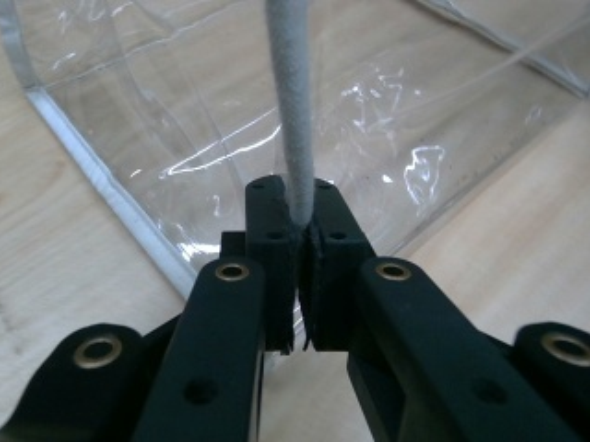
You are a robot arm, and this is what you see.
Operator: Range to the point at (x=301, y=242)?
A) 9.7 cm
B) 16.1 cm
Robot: A)
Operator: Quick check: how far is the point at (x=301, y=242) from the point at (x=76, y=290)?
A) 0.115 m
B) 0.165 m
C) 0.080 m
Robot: A)
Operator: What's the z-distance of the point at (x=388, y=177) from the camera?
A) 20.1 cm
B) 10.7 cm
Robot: A)
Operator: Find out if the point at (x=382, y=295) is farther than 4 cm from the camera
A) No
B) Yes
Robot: B)
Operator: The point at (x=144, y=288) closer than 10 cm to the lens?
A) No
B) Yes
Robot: A)
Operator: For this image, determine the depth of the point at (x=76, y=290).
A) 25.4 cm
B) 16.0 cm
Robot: B)
